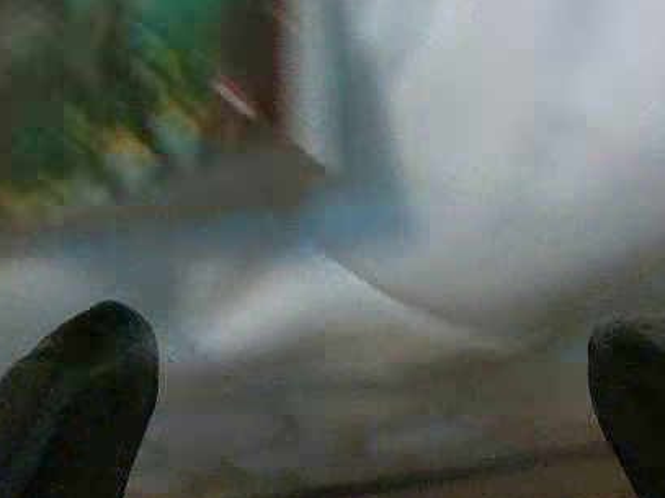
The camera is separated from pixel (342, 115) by 152 millimetres.
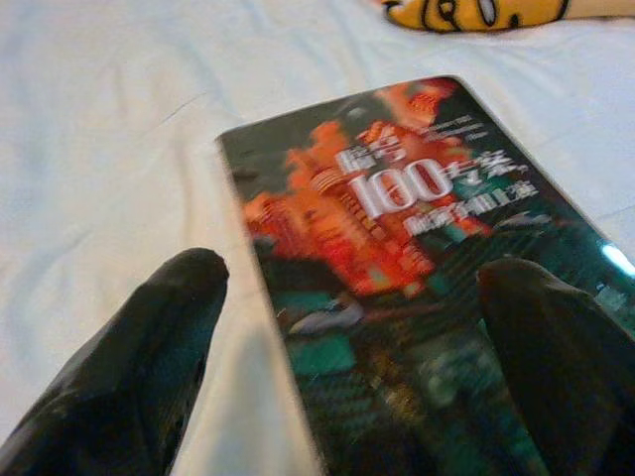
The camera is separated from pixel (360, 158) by 197 millimetres.
